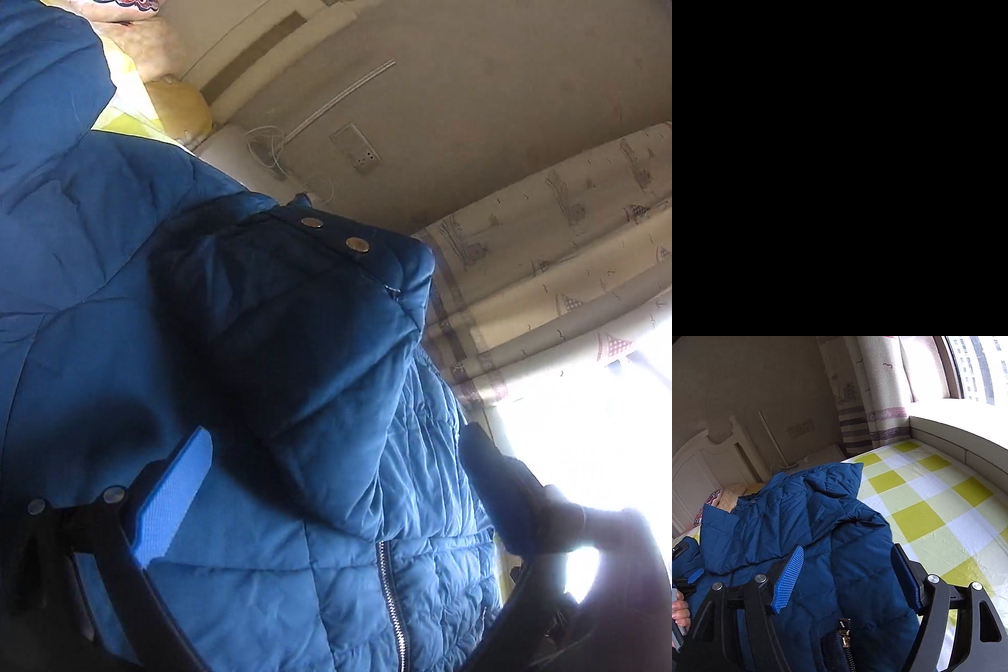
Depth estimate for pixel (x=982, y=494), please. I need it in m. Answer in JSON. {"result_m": 0.167}
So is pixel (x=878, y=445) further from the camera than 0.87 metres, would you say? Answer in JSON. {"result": false}
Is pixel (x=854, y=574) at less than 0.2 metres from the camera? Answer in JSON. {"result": true}
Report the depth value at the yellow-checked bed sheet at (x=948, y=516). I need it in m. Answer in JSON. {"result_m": 0.171}
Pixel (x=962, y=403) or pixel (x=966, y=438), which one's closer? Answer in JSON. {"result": "pixel (x=966, y=438)"}
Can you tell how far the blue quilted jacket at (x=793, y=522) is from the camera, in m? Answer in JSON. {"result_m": 0.227}
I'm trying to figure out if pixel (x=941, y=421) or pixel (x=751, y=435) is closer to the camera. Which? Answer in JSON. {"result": "pixel (x=941, y=421)"}
